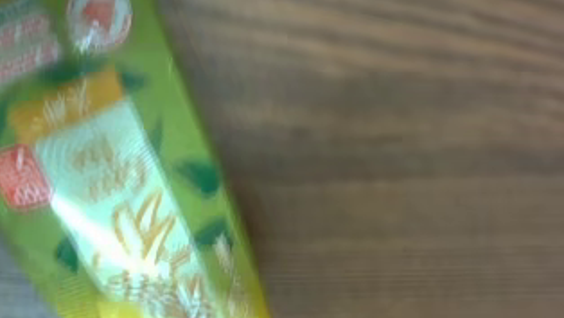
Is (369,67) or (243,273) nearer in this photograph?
(243,273)

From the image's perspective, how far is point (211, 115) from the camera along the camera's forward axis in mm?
179

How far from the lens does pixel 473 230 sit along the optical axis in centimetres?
22.5

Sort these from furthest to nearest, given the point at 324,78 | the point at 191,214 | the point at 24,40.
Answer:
the point at 324,78, the point at 191,214, the point at 24,40

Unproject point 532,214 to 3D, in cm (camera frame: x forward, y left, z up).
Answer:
(23.2, -8.8, -2.0)

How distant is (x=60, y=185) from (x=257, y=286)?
0.06 m

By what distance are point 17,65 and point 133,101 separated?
0.089 feet

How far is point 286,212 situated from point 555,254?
11.1 centimetres

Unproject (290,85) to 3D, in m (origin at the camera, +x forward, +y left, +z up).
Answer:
(0.185, -0.002, 0.023)

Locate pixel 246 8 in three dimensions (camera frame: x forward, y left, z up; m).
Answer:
(0.173, 0.011, 0.044)

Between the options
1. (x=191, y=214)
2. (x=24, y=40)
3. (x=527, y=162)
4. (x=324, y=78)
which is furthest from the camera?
(x=527, y=162)

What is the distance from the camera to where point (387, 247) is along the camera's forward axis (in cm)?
21.5

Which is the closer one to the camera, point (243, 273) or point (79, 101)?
point (79, 101)

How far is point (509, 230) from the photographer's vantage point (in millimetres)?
231

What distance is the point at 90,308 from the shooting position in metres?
0.14

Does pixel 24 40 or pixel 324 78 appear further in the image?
pixel 324 78

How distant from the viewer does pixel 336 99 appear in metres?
0.19

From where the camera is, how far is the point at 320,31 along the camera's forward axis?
183mm

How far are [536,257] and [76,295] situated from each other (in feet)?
0.57

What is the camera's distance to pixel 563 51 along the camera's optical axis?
0.21m

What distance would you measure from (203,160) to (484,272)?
13.5 cm

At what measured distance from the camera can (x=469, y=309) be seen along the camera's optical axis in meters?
0.24
